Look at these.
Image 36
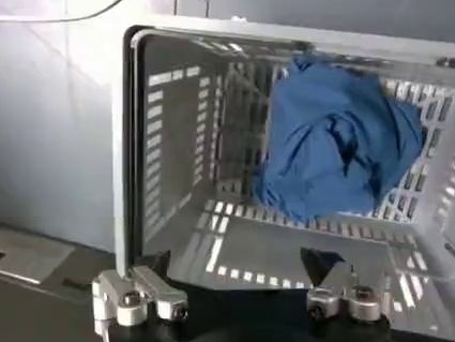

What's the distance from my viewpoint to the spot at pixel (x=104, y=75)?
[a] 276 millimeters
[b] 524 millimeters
b
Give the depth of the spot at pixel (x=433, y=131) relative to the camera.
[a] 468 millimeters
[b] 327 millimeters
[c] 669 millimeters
a
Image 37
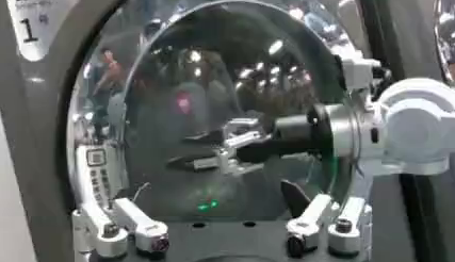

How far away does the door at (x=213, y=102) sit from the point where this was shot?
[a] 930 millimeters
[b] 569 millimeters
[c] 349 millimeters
b
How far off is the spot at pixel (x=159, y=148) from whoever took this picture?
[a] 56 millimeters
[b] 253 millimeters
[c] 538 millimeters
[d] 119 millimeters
c
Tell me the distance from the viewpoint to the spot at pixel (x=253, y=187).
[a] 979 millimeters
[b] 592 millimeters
b
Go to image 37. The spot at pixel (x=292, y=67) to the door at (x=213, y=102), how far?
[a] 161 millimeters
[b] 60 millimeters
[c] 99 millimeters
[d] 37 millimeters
a
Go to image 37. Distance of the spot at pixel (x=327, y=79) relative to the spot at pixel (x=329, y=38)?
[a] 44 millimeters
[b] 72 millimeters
b
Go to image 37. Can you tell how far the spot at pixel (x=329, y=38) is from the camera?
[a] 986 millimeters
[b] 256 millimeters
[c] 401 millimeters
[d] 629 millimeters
d
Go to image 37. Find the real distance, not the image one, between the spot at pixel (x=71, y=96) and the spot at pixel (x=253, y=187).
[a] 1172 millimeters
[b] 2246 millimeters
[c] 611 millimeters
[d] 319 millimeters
d
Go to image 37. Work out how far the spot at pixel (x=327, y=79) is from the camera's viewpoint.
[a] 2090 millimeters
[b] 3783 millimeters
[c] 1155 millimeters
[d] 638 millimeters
d
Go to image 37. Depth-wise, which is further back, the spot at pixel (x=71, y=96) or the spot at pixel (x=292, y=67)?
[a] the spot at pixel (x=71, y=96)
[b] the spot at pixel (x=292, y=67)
b
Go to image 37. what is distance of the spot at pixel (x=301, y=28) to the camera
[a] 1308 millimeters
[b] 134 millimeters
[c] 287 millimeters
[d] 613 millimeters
d
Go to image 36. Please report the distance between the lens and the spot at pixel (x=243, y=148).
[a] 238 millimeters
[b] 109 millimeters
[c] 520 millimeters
c
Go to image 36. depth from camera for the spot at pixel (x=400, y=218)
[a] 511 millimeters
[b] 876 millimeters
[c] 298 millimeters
a
